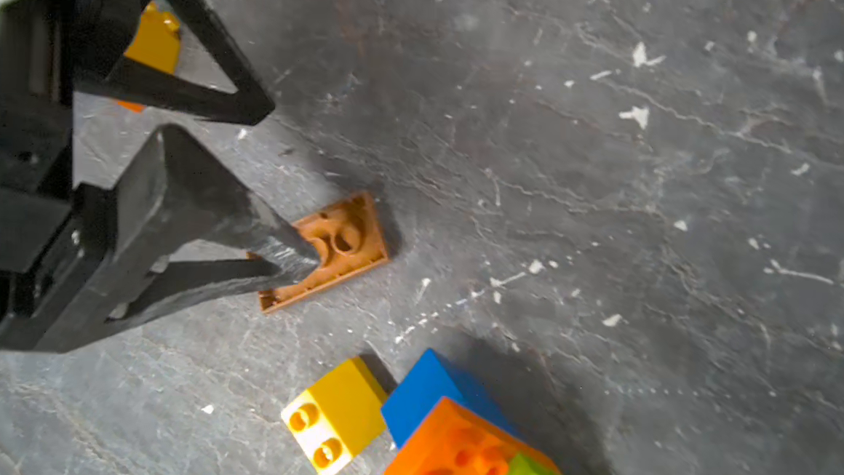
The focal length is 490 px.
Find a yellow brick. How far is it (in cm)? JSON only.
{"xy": [339, 414], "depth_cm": 20.1}
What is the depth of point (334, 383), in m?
0.207
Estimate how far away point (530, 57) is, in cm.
22.0
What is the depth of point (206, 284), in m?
0.153
